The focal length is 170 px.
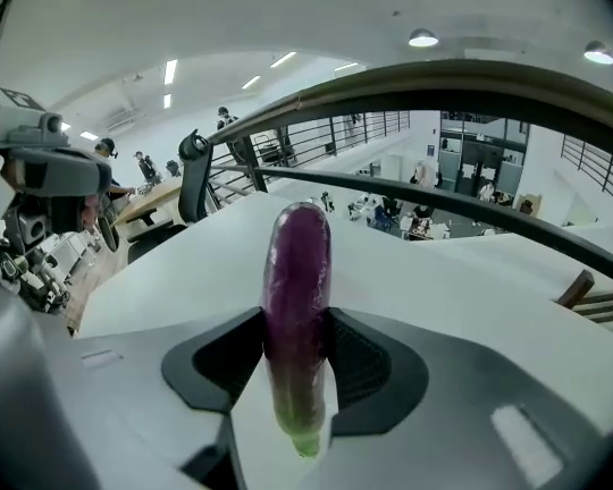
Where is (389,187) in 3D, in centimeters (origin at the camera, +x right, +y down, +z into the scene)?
(18.3, -12.1, 34.0)

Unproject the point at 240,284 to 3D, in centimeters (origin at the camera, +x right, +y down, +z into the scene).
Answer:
(-10.3, 6.3, 25.6)

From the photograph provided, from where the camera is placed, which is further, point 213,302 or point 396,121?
point 396,121

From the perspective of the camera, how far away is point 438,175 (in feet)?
19.359

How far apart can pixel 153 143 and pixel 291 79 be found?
5.725 metres

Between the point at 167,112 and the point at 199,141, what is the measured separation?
273.22 inches

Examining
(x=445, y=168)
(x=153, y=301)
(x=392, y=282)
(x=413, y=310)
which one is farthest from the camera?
(x=445, y=168)

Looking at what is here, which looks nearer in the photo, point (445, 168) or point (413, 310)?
point (413, 310)

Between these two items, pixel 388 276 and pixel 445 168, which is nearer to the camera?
pixel 388 276

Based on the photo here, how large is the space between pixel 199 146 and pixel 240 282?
3.482ft

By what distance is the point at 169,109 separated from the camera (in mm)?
4078

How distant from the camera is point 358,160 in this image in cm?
364.0

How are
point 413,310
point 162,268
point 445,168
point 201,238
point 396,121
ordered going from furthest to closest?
point 445,168 > point 396,121 > point 201,238 > point 162,268 > point 413,310

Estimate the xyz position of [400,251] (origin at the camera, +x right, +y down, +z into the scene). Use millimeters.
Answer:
(140, 11, 241)

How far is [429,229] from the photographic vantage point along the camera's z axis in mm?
4164

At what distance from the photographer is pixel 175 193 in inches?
48.97

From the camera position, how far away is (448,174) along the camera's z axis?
5.801m

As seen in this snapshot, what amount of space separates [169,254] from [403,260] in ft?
1.552

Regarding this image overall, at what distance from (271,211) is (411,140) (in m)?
8.000

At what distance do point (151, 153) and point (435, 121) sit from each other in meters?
10.912

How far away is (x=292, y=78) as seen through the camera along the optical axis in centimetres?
451.3

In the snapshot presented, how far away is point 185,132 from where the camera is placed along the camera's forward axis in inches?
195.07

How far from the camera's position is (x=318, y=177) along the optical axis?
1.549 ft
